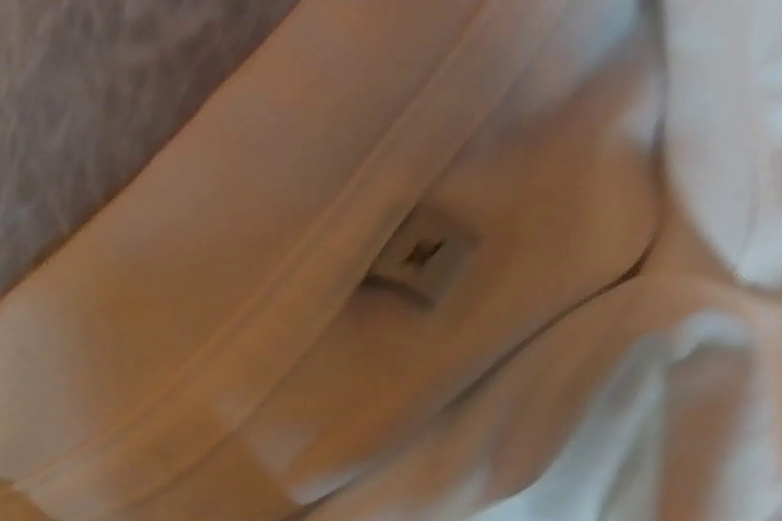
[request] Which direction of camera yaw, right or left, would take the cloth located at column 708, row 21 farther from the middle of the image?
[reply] left
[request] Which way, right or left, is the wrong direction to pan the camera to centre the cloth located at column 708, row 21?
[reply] left
